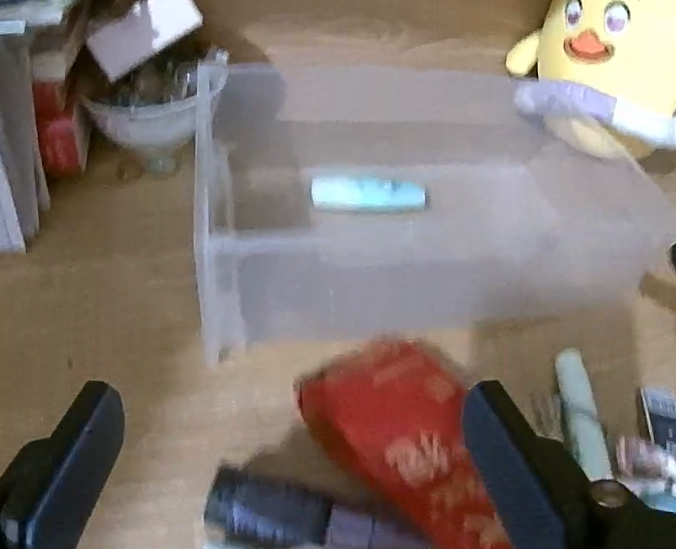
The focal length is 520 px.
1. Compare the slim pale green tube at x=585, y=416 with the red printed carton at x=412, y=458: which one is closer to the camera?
the red printed carton
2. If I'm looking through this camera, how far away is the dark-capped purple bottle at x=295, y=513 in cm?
16.9 cm
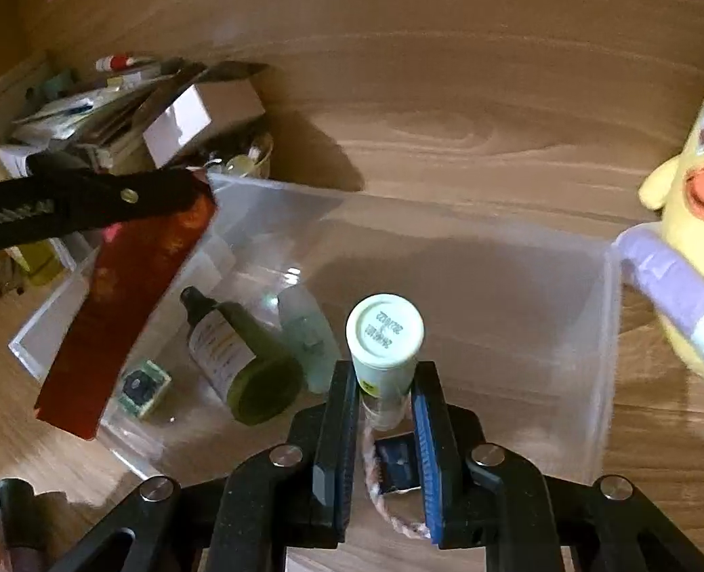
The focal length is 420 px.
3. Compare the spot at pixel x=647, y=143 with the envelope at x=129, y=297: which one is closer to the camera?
the envelope at x=129, y=297
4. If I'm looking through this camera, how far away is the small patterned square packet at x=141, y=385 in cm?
21.6 cm
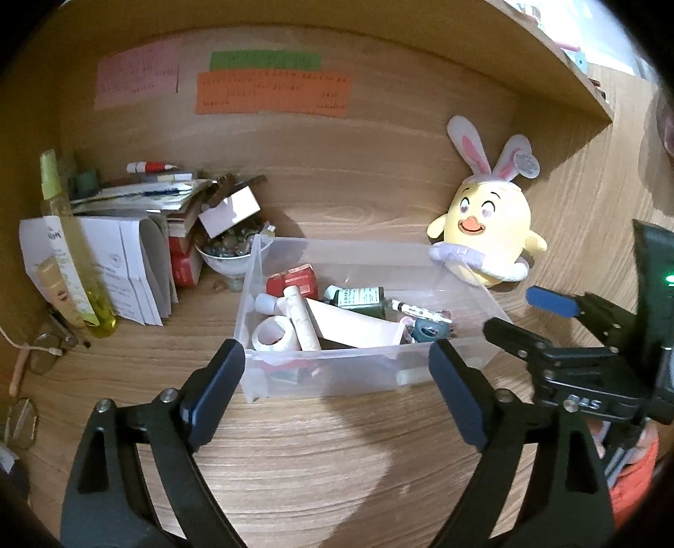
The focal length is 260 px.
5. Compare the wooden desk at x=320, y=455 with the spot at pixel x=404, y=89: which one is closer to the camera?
the wooden desk at x=320, y=455
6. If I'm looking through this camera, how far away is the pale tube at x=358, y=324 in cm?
21.8 cm
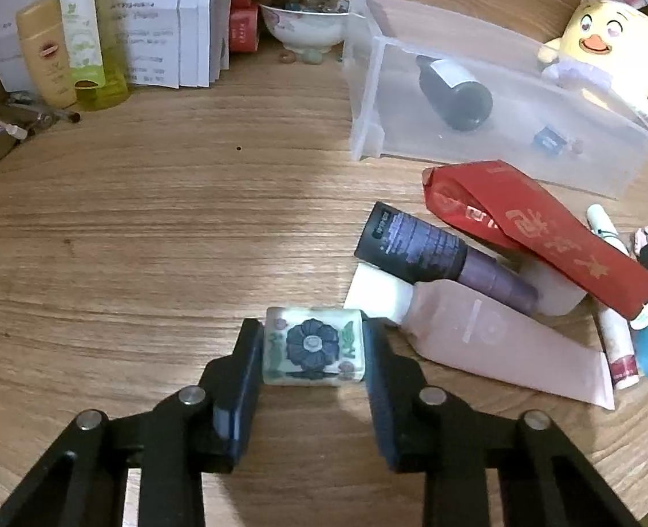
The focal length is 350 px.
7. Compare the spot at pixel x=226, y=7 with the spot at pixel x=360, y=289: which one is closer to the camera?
the spot at pixel x=360, y=289
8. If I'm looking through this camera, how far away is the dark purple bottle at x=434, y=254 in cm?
13.6 cm
